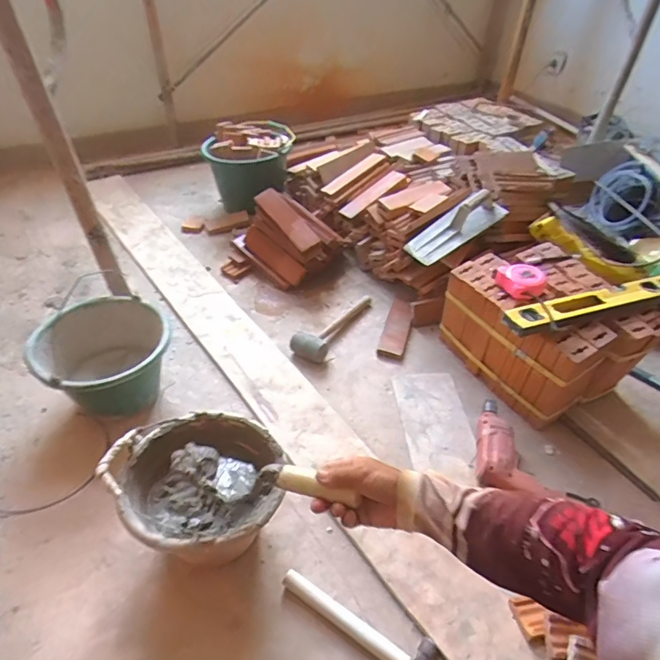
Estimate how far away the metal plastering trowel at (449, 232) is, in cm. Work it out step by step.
Endpoints: (410, 255), (493, 197)
Real size: about 26.2 cm
Size in the image = sqrt((493 - 410)^2 + (255 - 197)^2) = 101 px
Focal length: about 470 px
Distance = focal length * real size / size in the image = 470 * 26.2 / 101 = 121.9 cm
